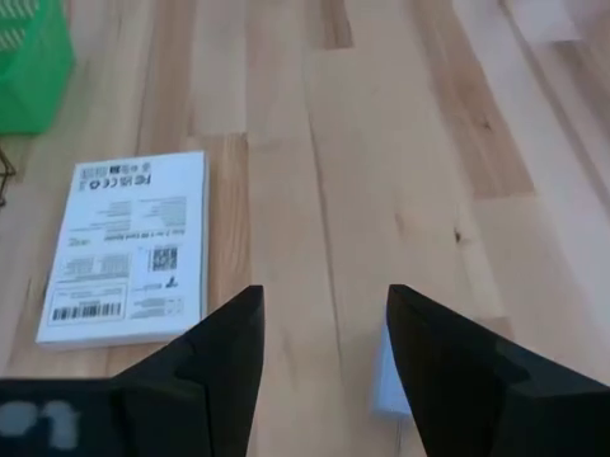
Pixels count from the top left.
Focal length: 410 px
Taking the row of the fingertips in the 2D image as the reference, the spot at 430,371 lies below it.
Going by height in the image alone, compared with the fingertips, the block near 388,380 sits lower.
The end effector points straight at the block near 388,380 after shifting 3.3 centimetres right and 7.1 centimetres down.
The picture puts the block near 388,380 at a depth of 18.6 centimetres.
